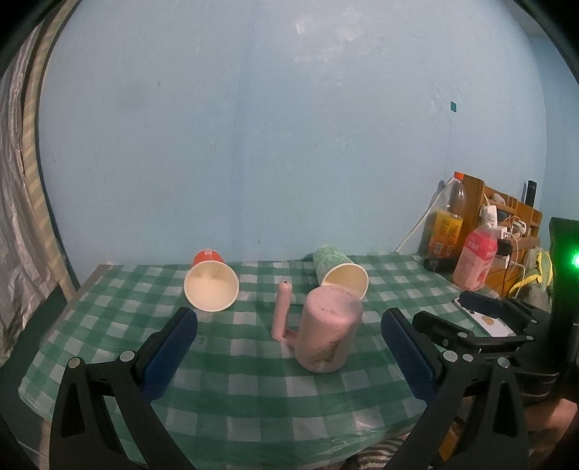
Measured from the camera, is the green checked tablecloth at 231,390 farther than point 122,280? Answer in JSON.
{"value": false}

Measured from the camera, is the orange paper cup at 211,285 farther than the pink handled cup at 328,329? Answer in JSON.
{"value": true}

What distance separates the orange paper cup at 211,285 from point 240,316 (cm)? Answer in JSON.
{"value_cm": 7.2}

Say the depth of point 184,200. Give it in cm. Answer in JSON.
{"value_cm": 40.8}

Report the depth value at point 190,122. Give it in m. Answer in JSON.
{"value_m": 0.347}

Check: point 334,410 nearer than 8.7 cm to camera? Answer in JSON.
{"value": false}

